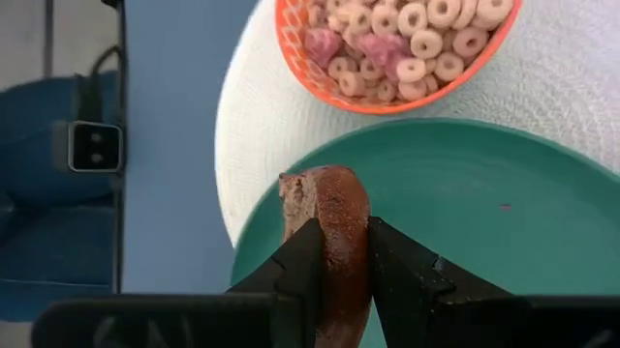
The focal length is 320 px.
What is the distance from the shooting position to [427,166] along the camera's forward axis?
0.172 meters

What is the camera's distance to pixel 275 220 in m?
0.209

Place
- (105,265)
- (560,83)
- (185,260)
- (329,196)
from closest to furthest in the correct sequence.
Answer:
(329,196)
(560,83)
(185,260)
(105,265)

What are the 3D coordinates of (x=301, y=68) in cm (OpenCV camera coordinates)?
(-0.5, -5.9, 17.1)

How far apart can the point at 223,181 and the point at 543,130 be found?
0.219 m

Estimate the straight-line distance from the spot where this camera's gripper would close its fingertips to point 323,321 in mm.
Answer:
33

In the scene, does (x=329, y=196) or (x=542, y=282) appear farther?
(x=542, y=282)

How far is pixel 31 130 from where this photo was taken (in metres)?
0.459

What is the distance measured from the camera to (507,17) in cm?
13.2

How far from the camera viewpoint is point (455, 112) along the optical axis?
7.27 inches

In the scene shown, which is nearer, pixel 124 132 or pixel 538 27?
pixel 538 27

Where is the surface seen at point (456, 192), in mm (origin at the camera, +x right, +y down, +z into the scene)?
(81, 9, 173)

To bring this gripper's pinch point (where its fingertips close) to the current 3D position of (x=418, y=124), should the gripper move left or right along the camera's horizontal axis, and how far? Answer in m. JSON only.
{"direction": "right", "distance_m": 0.046}

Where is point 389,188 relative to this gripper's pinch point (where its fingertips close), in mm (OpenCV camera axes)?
(36, -11, 76)

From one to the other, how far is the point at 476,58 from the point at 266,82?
5.84 inches

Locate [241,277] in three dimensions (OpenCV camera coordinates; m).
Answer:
(-0.047, 0.069, 0.212)

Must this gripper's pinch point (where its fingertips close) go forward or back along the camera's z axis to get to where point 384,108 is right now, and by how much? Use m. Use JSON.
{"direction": "forward", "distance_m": 0.045}

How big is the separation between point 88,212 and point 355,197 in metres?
0.517

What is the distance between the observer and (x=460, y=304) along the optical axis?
0.050 m

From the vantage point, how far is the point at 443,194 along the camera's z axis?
0.176 metres

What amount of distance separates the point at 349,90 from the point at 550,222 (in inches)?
4.81

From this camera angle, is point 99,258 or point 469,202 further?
point 99,258

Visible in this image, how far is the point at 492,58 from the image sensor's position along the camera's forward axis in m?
0.178

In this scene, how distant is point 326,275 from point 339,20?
142 millimetres

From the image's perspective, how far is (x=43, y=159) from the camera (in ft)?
1.480

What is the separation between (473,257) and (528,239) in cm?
2.9

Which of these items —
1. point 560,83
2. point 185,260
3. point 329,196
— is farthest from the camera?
point 185,260
